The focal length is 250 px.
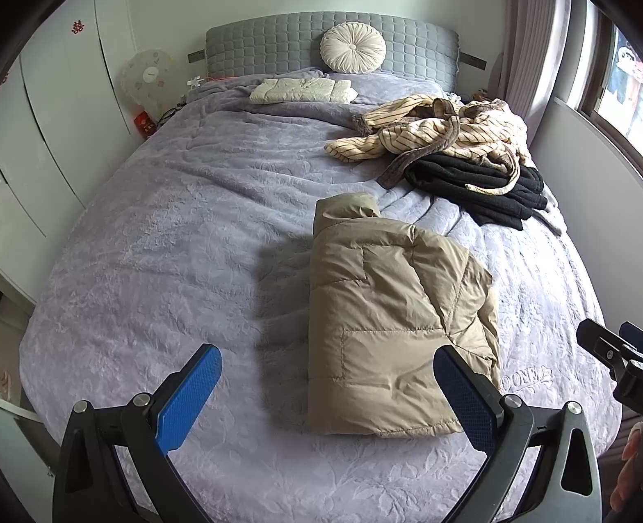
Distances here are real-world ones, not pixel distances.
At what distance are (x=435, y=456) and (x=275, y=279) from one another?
1.386 feet

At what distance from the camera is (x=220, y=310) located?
44.8 cm

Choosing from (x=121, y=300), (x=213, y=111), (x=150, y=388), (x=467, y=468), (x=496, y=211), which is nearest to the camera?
(x=467, y=468)

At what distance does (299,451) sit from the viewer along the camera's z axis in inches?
11.46

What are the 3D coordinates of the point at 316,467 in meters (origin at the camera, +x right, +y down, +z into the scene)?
(-0.009, 0.292, 0.273)

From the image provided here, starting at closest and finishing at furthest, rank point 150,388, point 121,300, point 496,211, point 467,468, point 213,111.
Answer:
point 467,468
point 150,388
point 121,300
point 496,211
point 213,111

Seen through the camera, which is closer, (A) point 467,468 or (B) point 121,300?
(A) point 467,468

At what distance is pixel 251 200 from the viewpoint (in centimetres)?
63.6

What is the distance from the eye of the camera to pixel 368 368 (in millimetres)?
279

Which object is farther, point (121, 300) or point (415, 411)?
point (121, 300)

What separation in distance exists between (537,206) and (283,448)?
89.9cm

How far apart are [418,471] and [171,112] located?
250.7cm

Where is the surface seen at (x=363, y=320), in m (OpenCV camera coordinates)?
(0.052, 0.073, 0.309)

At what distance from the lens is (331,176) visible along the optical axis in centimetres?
68.4

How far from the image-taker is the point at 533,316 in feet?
1.312

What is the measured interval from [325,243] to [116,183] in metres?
1.014

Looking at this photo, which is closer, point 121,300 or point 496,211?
point 121,300

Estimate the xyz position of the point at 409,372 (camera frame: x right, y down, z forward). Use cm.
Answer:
(10.6, 13.4, 27.4)

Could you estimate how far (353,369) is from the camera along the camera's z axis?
28.0 cm

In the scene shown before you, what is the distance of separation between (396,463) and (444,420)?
10.8 centimetres

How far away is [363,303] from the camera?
31.7 cm

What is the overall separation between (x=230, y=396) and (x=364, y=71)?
164.6cm

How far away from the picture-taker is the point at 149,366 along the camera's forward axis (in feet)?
1.201
